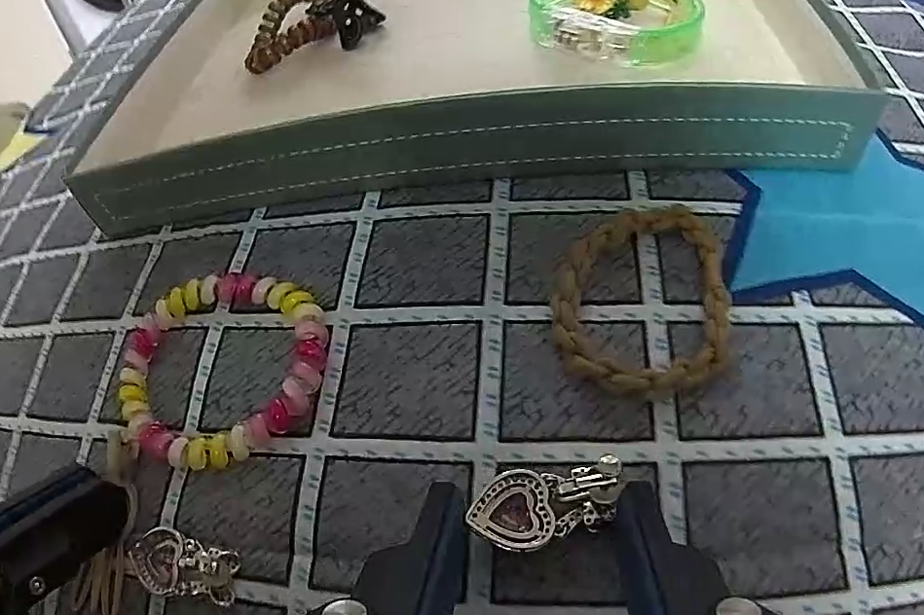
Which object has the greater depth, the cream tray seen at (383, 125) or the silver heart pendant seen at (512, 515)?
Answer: the cream tray
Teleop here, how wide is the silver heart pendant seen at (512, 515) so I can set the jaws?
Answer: around 1.9 cm
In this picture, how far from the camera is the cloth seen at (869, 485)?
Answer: around 12.8 cm
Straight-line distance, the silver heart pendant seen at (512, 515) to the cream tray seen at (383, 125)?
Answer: around 11.7 cm
